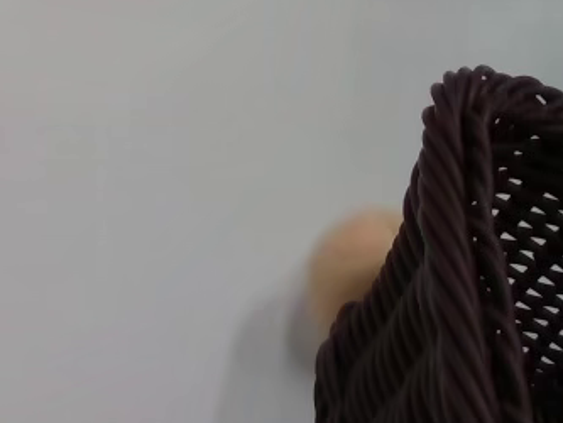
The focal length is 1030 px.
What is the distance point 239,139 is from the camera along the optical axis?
50.8cm

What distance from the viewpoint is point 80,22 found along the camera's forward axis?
54.5 cm

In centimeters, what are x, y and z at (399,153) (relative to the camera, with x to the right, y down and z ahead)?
(5.8, -2.9, 50.7)

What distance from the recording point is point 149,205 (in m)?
0.486

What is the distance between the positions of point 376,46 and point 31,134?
184 mm

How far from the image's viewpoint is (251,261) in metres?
0.472

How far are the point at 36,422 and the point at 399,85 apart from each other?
0.244 meters

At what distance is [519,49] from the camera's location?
21.45 inches

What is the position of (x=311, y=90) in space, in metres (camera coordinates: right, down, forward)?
(0.016, -0.062, 0.525)

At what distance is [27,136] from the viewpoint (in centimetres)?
50.4

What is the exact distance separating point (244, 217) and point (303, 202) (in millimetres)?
29

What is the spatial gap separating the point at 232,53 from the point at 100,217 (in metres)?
0.118

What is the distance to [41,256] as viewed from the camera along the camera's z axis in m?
0.469

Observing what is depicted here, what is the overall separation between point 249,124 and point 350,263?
118 millimetres

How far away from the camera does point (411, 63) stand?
1.763 feet

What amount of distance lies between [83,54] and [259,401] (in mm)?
210

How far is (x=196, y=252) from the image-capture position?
47.3 centimetres

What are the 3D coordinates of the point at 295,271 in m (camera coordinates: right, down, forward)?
(0.006, 0.027, 0.471)
